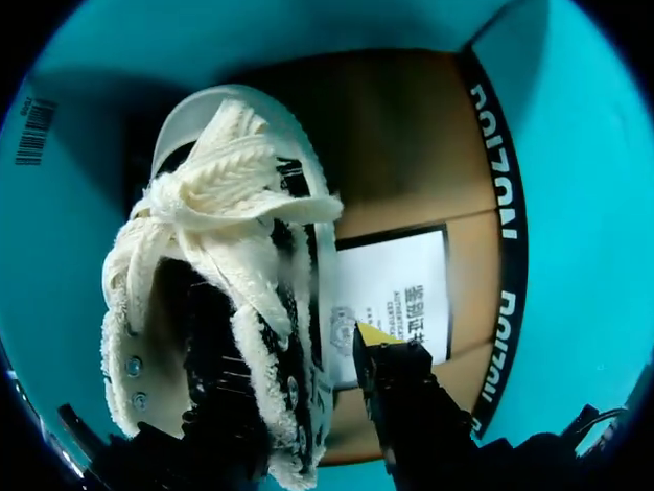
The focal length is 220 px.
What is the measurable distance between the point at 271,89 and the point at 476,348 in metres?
0.261

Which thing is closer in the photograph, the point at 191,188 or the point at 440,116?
the point at 191,188

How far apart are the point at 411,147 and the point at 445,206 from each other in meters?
0.045

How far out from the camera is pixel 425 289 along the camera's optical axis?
5.47 inches

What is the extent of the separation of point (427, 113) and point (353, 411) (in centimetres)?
24.4

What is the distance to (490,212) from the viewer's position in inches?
5.12

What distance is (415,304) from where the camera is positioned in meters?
0.140

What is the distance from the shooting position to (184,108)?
2.85 inches

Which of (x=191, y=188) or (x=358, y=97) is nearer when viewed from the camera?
(x=191, y=188)

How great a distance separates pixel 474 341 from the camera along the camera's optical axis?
0.140 metres

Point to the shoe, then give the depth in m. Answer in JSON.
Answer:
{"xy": [225, 185], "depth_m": 0.059}

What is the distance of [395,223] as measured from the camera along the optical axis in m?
0.135

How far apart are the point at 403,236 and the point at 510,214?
82mm

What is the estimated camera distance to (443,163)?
129 millimetres

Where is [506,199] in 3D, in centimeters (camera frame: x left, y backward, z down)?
(-12.4, -11.4, -3.2)

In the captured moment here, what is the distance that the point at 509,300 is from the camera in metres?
0.119

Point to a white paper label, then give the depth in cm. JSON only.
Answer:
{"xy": [397, 300], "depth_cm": 14.0}

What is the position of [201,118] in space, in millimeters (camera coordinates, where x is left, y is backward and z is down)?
(55, -74, -56)
